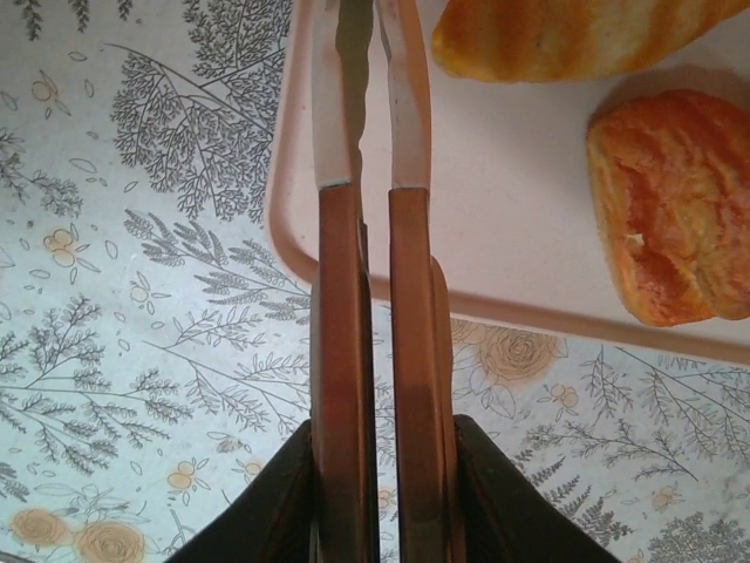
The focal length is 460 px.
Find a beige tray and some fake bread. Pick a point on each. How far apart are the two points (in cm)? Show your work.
Beige tray: pixel (516, 235), depth ≈ 21.9 cm
Fake bread: pixel (674, 205), depth ≈ 19.3 cm
Difference across the image ≈ 6.1 cm
Depth difference = 21.9 - 19.3 = 2.6 cm
Distance = sqrt(difference across the image^2 + depth difference^2) = sqrt(6.1^2 + 2.6^2) = 6.6 cm
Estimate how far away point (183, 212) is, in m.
0.208
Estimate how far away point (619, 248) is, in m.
0.207
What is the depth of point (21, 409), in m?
0.235
